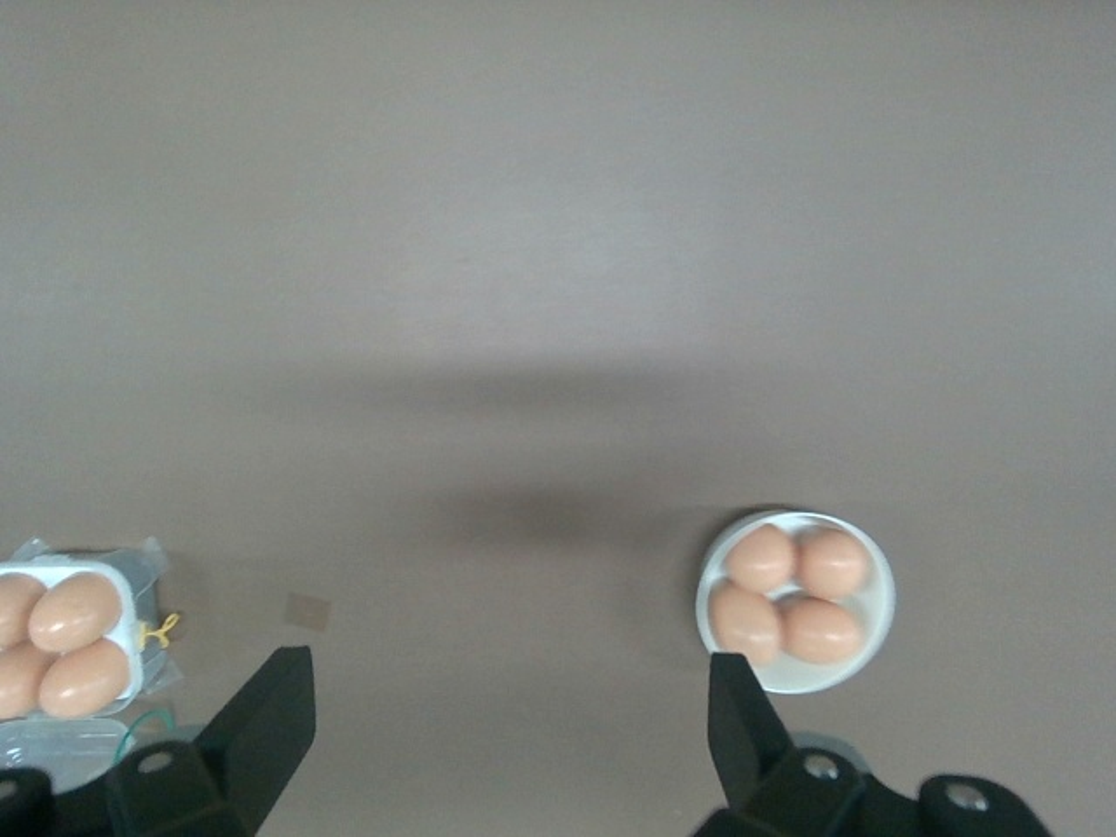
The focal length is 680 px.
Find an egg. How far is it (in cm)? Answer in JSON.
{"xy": [79, 609], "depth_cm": 40.4}
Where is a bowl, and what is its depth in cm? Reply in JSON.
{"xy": [789, 675], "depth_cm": 43.1}
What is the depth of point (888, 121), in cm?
41.6
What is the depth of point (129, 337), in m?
0.434
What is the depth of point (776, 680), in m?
0.431
